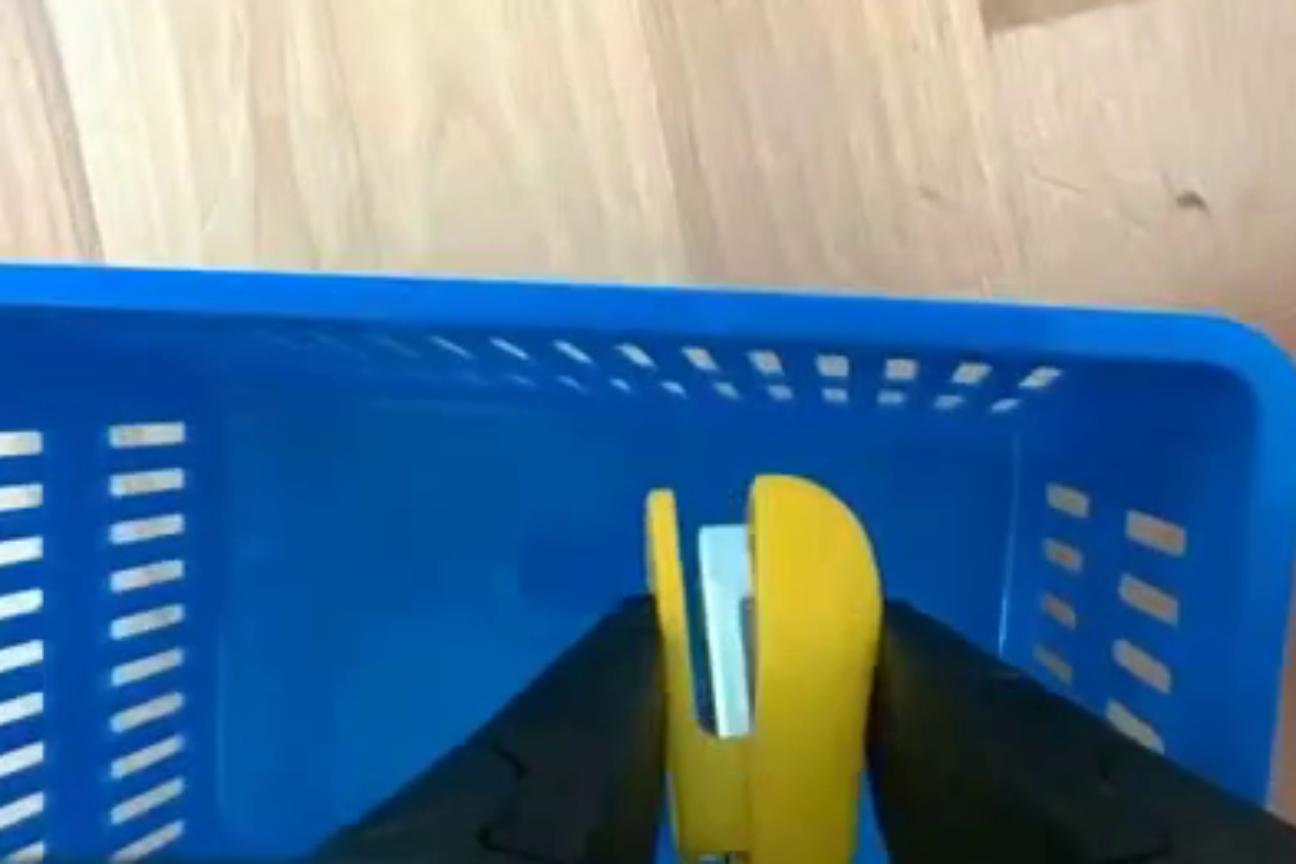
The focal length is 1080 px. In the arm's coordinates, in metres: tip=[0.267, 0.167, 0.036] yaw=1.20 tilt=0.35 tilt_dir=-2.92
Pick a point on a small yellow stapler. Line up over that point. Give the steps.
Small yellow stapler: at (756, 684)
Where the gripper would land: (774, 647)
Offset right in the picture: about 0.000 m
Offset up in the picture: about 0.000 m
Picture right, in the arm's axes = (cos(yaw), sin(yaw)) = (cos(1.20), sin(1.20)) = (0.362, 0.932)
Picture up, in the arm's axes = (-sin(yaw), cos(yaw)) = (-0.932, 0.362)
Move = offset right * picture right + offset up * picture up = 0.000 * (0.362, 0.932) + 0.000 * (-0.932, 0.362) = (0.000, 0.000) m
New position = tip + move = (0.267, 0.167) + (0.000, 0.000) = (0.267, 0.167) m
Distance to move = sqrt(0.000^2 + 0.000^2) = 0.000 m
Lined up before moving (within 0.02 m)? 0.000 < 0.02, so yes
